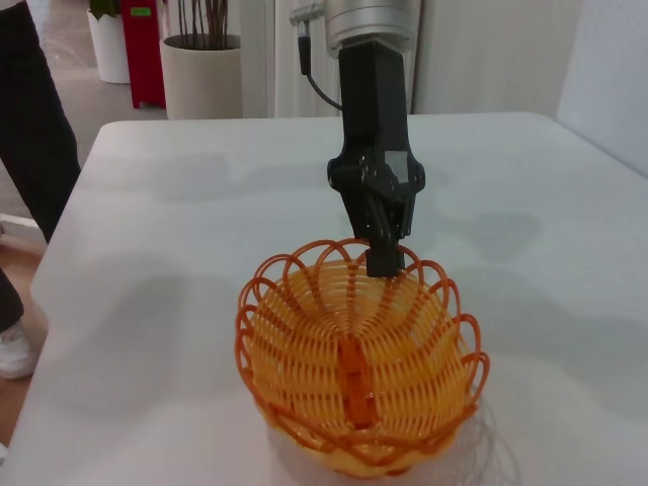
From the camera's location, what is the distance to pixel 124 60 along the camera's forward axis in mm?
2867

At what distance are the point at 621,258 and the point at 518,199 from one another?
12.4 cm

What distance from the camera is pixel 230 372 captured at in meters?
0.372

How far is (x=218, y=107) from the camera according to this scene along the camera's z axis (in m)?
1.983

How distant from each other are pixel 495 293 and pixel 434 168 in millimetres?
246

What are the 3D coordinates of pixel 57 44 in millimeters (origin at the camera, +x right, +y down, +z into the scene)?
(-1503, -1103, 3408)

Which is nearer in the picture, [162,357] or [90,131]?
[162,357]

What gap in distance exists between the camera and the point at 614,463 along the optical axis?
319mm

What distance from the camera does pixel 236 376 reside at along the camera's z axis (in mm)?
369

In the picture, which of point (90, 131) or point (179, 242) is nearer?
point (179, 242)

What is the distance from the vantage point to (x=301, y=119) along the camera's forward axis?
0.817 meters

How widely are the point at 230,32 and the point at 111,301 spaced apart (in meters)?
1.788

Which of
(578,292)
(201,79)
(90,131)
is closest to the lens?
(578,292)

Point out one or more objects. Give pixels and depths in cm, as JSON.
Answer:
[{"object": "basket", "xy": [358, 374], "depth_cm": 36.6}]

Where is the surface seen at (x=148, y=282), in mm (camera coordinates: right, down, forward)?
(-135, 29, 456)

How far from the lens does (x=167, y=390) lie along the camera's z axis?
0.357 meters

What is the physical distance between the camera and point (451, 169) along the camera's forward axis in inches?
26.42

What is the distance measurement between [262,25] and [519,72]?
833mm
